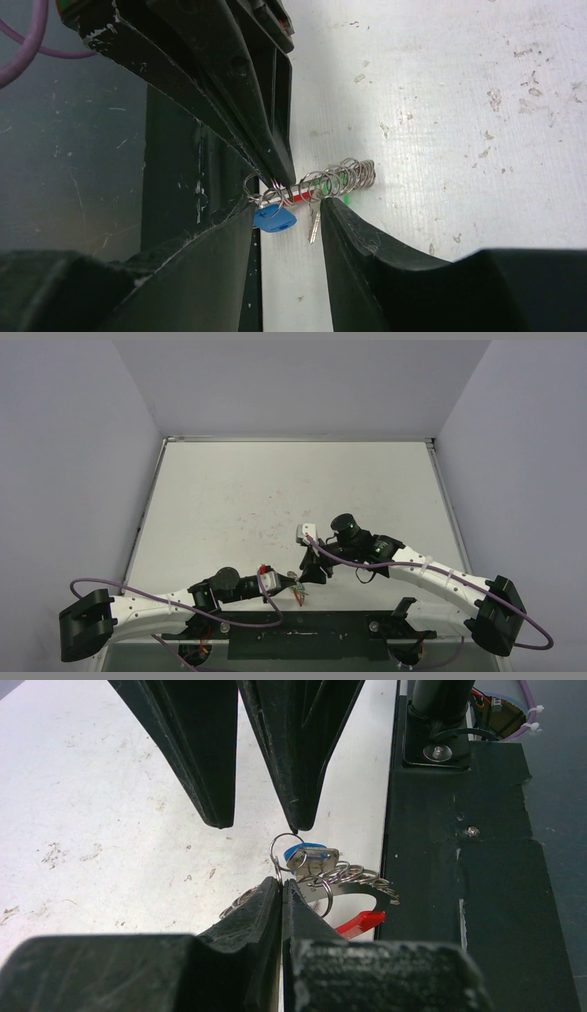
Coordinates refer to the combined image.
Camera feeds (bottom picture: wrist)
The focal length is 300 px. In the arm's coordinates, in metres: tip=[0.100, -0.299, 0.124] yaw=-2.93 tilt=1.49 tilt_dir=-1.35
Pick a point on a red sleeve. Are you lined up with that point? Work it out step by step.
Red sleeve: at (360, 922)
Going straight down, the gripper lands at: (301, 949)
Error right in the picture: about 0.043 m
Error up in the picture: about -0.001 m
Picture right, in the arm's axes = (cos(yaw), sin(yaw)) = (cos(-2.93), sin(-2.93)) = (-0.978, -0.210)
Picture up, in the arm's axes = (-sin(yaw), cos(yaw)) = (0.210, -0.978)
Move = error right * picture right + error up * picture up = 0.043 * (-0.978, -0.210) + (-0.001) * (0.210, -0.978) = (-0.042, -0.008) m
Target = tip + move = (0.100, -0.299) + (-0.042, -0.008) = (0.058, -0.307) m
Distance to move = sqrt((-0.042)^2 + (-0.008)^2) = 0.043 m
Lined up (within 0.02 m)? 0.043 >= 0.02, so no
